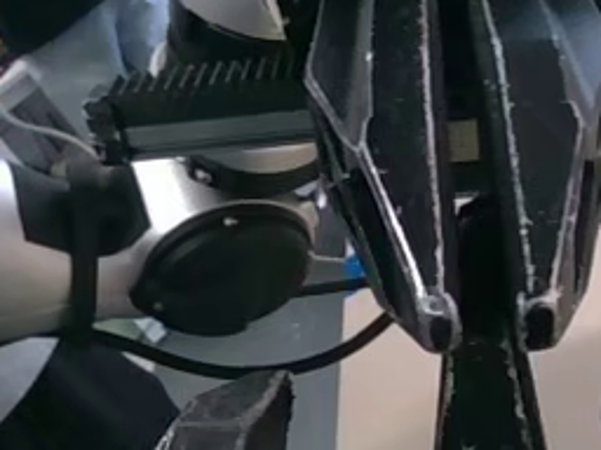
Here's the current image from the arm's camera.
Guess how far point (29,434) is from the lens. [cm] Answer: 72.1 centimetres
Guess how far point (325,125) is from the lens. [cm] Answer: 11.1 centimetres
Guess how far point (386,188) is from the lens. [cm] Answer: 9.6 centimetres
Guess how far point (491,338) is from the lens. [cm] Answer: 9.2 centimetres
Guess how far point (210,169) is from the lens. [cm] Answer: 31.9 centimetres
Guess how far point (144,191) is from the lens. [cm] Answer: 33.4 centimetres
